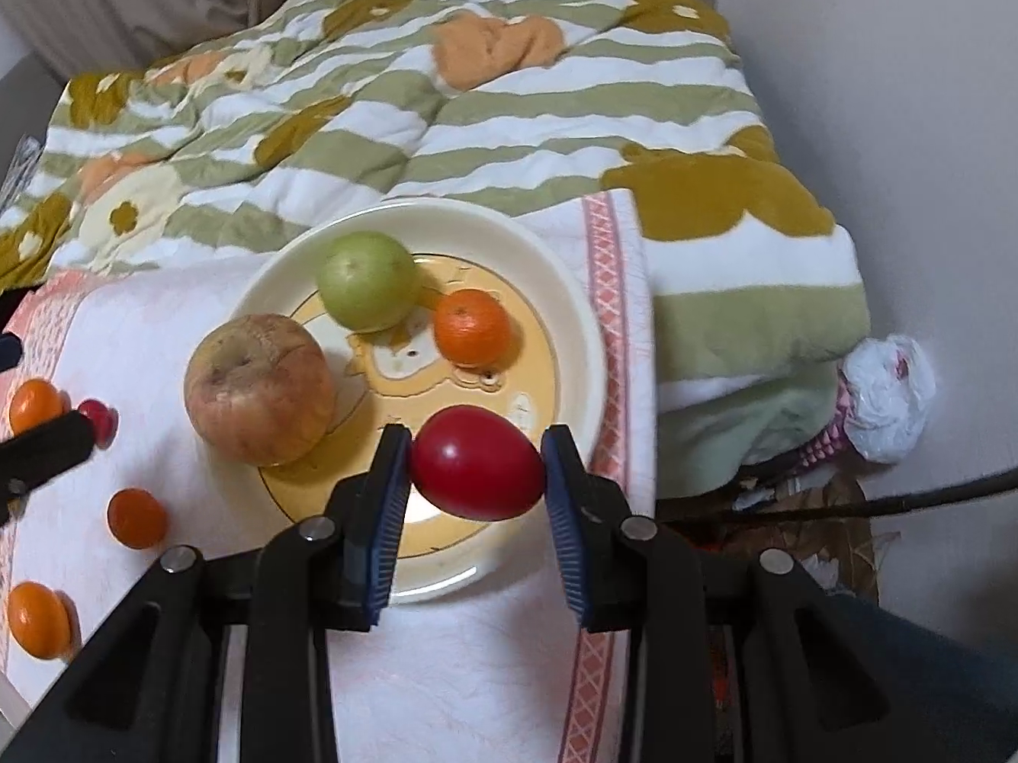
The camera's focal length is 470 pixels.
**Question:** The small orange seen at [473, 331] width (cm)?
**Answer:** Approximately 3.5 cm.

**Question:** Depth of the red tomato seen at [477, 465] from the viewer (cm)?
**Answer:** Approximately 10.2 cm.

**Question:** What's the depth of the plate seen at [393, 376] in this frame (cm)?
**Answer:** Approximately 23.3 cm.

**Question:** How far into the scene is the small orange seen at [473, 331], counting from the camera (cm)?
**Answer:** Approximately 20.6 cm.

